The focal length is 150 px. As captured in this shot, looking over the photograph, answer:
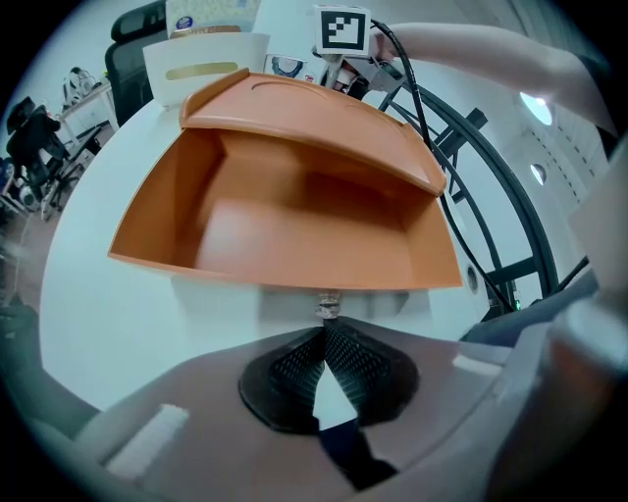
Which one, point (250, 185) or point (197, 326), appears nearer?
point (197, 326)

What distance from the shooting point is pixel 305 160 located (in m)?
0.145

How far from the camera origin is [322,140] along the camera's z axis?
0.294 ft

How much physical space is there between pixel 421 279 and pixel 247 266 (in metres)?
0.183

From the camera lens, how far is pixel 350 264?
138 millimetres

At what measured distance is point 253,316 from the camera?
102 millimetres

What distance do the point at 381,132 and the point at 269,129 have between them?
0.397 ft

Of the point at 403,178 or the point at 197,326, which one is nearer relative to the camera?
the point at 197,326

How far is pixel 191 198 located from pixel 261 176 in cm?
6.9

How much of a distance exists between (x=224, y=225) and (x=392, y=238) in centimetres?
17.6

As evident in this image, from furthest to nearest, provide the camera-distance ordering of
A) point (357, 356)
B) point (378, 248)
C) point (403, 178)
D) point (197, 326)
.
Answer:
point (378, 248)
point (403, 178)
point (197, 326)
point (357, 356)

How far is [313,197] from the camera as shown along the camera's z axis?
0.148 m

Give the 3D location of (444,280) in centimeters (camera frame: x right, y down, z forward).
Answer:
(13.7, 3.5, 12.8)

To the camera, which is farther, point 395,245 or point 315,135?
point 395,245

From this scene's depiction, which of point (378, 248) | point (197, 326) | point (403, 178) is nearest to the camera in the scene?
point (197, 326)

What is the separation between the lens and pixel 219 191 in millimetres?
119

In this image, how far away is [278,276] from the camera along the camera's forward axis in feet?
0.378

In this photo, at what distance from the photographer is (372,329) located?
0.263 feet

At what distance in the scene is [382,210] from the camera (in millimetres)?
175

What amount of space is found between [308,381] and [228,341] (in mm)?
64

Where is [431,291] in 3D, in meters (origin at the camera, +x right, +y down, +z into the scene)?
(0.157, 0.059, 0.168)

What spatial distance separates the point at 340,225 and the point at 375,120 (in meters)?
0.141

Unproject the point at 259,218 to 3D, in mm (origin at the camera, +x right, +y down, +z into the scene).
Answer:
(-49, -27, 124)
